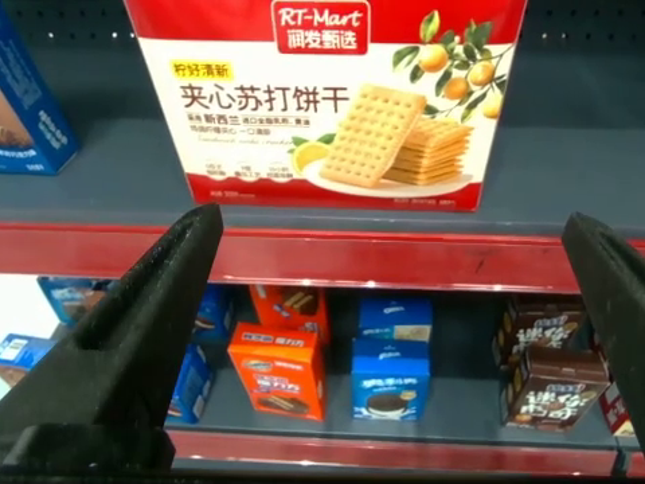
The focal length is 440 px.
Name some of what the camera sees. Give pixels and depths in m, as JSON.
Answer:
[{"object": "red box", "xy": [329, 93], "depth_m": 0.279}]

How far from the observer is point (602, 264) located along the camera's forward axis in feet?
0.345

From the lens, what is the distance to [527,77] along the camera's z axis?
441 millimetres

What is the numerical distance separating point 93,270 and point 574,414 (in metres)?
0.598

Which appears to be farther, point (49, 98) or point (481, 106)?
point (49, 98)

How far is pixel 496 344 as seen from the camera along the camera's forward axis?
0.669 meters

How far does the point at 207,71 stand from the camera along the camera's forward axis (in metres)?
0.286

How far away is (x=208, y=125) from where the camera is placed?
31.5 centimetres

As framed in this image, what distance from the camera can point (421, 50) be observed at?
24.7cm

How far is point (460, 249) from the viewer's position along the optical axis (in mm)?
321

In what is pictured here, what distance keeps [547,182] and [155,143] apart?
34.3 centimetres

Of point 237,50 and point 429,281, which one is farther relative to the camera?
point 429,281

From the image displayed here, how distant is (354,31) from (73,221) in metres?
0.260

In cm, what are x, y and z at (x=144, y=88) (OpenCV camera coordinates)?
(-18.6, -16.2, 47.9)

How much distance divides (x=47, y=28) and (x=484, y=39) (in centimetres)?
55.1

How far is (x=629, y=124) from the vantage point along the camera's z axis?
0.381 m

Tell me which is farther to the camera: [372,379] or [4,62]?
[372,379]

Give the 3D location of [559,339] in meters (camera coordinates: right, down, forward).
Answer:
(0.333, 0.137, 0.589)
